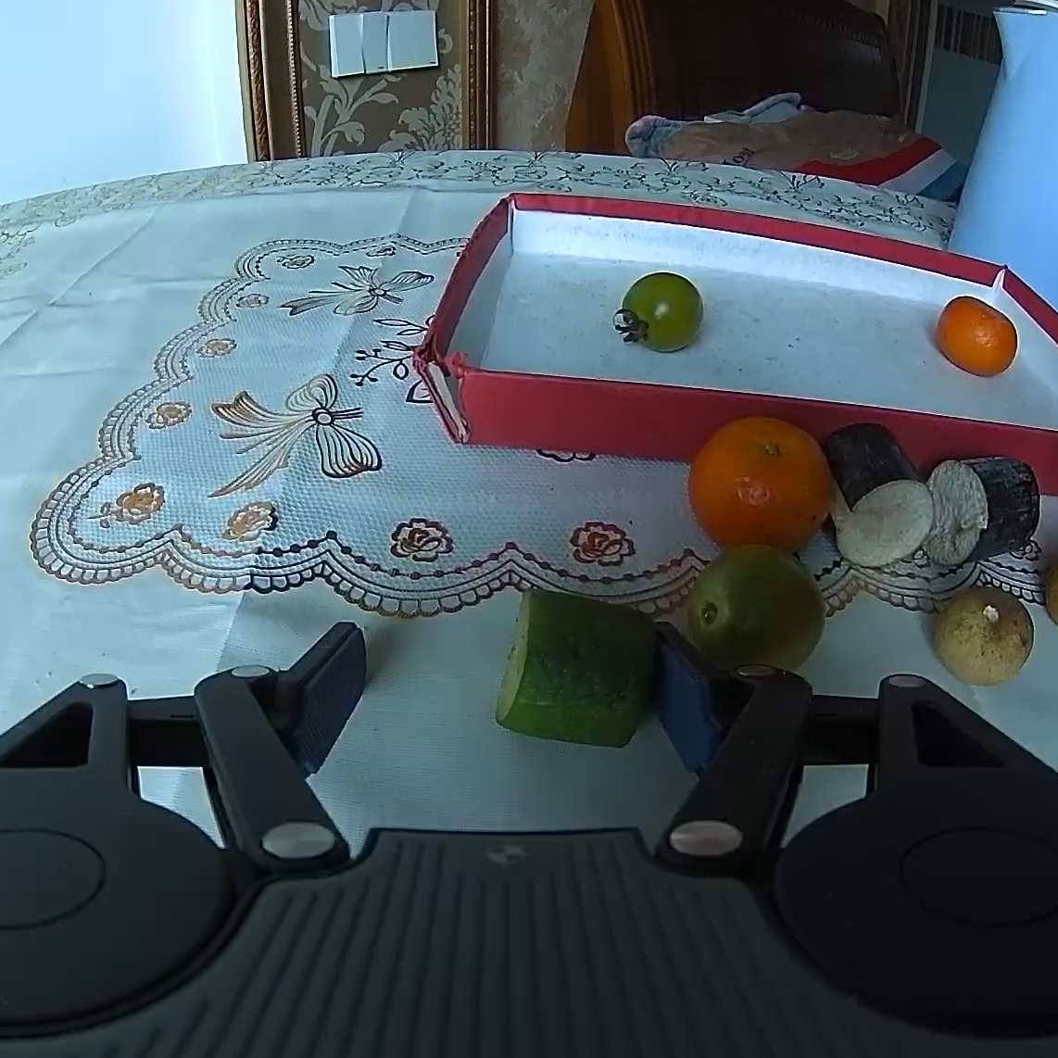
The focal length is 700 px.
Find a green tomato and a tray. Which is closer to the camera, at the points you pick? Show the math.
Green tomato: at (658, 315), depth ≈ 27.4 cm
Tray: at (817, 320), depth ≈ 32.3 cm
Comparison: 27.4 < 32.3
Closer to the camera: green tomato
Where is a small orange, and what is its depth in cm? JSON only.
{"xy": [761, 478], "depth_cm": 18.4}
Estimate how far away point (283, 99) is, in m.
0.764
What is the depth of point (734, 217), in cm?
35.3
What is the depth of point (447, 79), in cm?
92.5
